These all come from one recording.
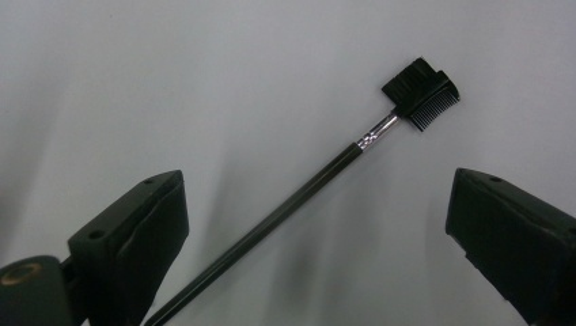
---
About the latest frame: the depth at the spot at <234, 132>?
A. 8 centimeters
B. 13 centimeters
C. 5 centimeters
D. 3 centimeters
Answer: B
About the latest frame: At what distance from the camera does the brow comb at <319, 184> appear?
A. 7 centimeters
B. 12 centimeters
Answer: B
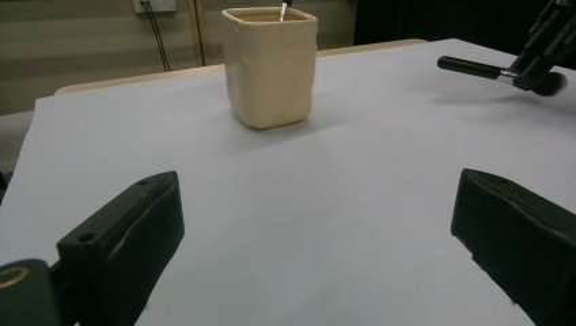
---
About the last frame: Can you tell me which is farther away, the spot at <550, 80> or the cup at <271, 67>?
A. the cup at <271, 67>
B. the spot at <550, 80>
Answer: B
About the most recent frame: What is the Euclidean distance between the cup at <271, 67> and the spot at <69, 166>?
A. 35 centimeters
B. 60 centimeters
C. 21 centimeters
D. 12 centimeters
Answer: C
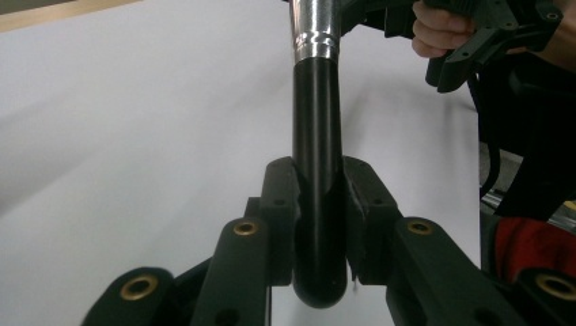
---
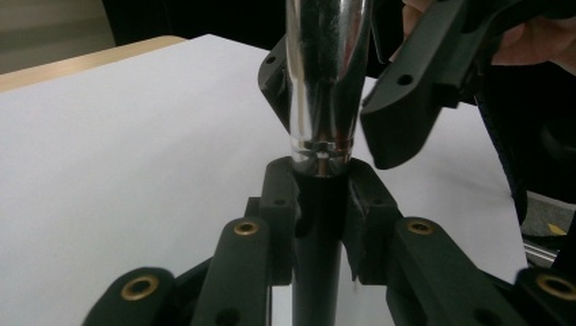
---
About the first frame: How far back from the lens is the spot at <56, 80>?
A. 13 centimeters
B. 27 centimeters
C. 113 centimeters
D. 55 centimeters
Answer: A
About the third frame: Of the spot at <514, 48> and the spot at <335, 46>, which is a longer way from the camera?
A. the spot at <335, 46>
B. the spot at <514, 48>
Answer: B
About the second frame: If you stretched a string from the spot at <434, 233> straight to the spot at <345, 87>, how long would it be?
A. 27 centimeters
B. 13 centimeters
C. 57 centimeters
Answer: A
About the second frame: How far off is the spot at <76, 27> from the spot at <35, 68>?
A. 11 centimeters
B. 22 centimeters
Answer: B
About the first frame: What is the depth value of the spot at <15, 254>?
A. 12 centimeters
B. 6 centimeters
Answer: A
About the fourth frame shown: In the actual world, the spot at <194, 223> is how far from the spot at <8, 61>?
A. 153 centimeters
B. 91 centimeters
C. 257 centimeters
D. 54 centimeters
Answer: A
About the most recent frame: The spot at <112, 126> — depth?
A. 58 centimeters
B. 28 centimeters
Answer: B
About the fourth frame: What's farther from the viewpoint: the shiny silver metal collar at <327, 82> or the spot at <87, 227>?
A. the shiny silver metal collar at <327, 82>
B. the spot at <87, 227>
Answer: B
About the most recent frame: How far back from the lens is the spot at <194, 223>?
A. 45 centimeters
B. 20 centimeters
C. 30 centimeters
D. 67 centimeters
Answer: B
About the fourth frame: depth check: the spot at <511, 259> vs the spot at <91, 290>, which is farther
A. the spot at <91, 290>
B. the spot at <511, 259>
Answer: B
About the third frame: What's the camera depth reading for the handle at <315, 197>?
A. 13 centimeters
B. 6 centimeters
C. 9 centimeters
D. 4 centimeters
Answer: C
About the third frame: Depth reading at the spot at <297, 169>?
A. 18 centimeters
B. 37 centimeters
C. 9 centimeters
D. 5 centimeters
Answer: C
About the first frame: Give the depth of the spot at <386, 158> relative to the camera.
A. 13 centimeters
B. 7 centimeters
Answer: A
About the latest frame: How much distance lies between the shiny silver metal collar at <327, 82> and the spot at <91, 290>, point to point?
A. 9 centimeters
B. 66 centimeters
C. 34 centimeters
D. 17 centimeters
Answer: D
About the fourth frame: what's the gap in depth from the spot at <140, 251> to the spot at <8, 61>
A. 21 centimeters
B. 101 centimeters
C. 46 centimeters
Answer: B
